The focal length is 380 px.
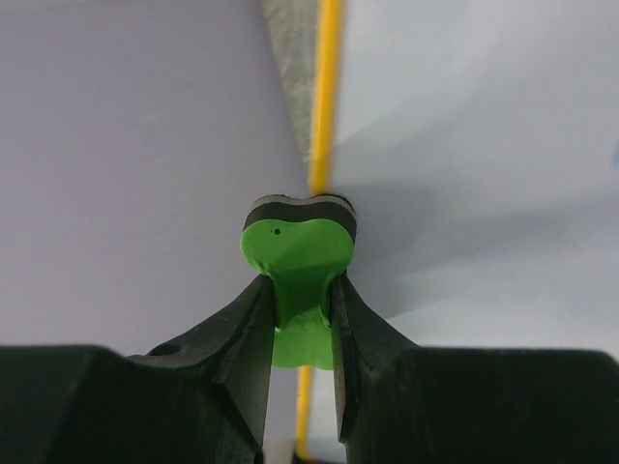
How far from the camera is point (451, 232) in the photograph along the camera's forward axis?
0.508 feet

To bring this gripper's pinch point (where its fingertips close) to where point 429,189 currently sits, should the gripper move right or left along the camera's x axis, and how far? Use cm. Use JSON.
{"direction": "right", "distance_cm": 4.8}

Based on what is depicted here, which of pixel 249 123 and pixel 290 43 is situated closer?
pixel 290 43

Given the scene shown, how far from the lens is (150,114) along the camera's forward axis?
1.811ft

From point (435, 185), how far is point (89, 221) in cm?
53.9

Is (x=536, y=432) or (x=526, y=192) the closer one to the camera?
(x=536, y=432)

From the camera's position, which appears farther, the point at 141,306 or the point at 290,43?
the point at 141,306

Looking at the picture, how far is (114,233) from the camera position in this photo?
0.553 m

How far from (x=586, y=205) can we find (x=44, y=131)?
0.598 metres

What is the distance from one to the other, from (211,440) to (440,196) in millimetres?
115

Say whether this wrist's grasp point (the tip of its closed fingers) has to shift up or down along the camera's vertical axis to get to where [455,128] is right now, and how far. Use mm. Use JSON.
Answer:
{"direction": "up", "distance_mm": 53}

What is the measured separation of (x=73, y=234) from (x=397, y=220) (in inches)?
20.90

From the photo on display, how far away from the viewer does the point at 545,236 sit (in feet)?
0.470

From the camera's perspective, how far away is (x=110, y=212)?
547mm

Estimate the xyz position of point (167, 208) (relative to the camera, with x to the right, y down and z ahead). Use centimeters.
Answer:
(-22.9, -3.3, 58.1)

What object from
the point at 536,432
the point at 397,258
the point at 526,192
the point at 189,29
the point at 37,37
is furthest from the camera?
the point at 189,29

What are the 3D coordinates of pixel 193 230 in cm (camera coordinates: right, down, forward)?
(-19.6, 0.1, 60.3)

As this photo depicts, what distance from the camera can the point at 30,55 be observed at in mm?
481

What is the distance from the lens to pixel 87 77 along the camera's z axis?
51.1 cm

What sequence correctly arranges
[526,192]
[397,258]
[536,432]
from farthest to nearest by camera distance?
[397,258] > [526,192] > [536,432]

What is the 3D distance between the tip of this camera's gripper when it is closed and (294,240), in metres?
0.028

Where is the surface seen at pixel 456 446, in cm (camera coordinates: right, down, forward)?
(1.1, 1.7, 2.9)

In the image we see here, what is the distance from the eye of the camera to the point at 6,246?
1.634 ft

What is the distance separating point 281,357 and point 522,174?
11.3 cm

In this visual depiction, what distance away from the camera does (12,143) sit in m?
0.485

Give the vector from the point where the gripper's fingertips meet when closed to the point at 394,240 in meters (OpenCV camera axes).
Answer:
(0.037, -0.014, 0.010)

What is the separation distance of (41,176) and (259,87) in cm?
33.9
